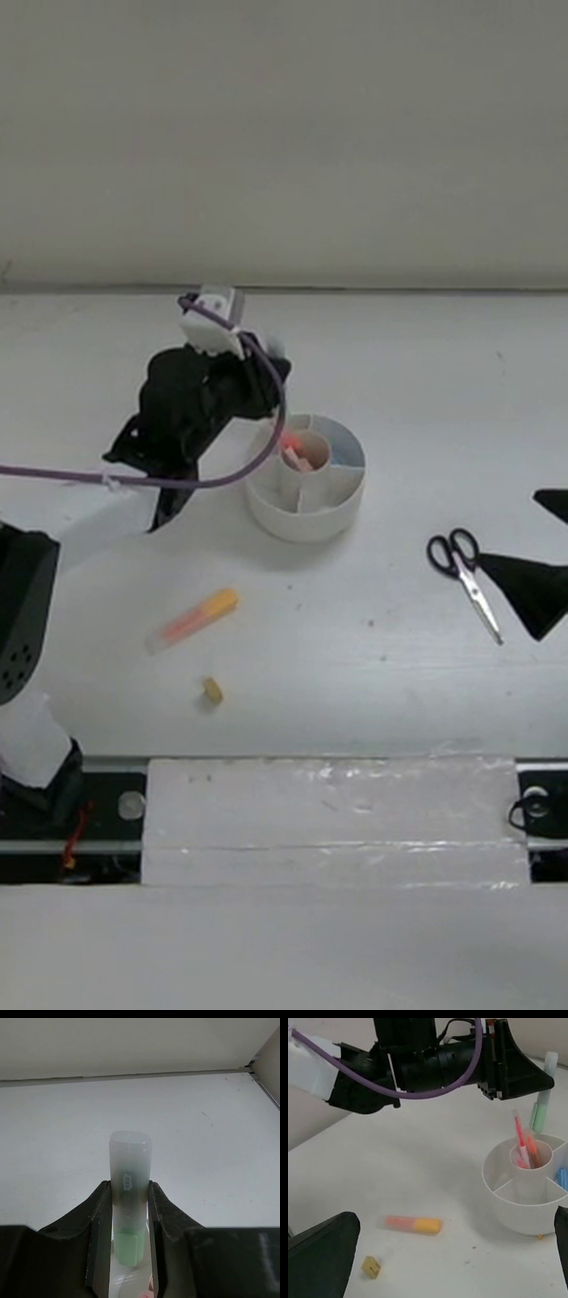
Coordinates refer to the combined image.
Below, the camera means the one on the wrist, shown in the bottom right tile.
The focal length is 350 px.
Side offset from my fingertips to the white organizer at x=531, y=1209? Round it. 9 cm to the right
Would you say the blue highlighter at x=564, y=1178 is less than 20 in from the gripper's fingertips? Yes
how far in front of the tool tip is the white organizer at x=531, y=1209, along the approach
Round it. About 18 cm
